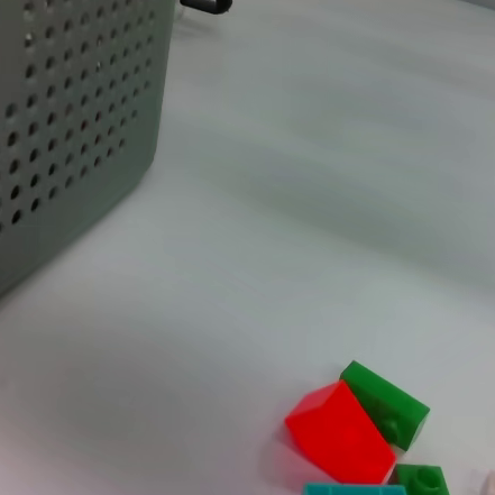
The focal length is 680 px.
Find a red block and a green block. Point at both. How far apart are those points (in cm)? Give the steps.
Red block: at (330, 425), depth ≈ 21.9 cm
Green block: at (397, 414), depth ≈ 23.1 cm
Offset in the image plane ≈ 2.4 cm
Depth offset = 23.1 - 21.9 = 1.2 cm
Distance = √(offset in the image plane² + depth offset²) = √(2.4² + 1.2²) = 2.7 cm
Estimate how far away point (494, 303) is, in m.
0.316
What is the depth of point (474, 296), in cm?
31.8
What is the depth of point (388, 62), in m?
0.565
